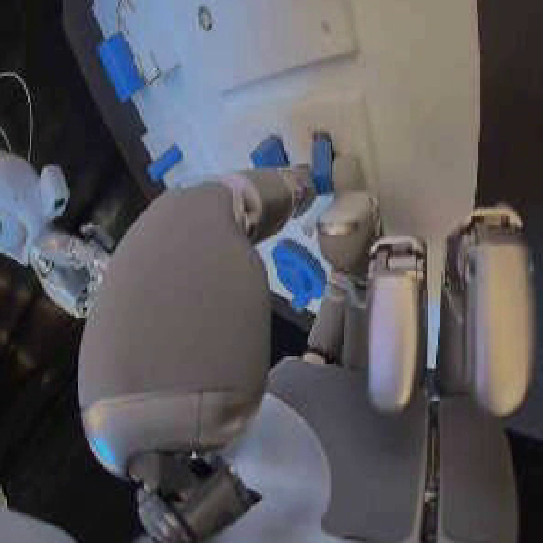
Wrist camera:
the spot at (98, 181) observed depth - 56.4 centimetres
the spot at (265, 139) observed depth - 15.6 centimetres
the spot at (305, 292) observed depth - 23.9 centimetres
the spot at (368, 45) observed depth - 8.1 centimetres
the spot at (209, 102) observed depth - 17.5 centimetres
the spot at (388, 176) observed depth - 11.6 centimetres
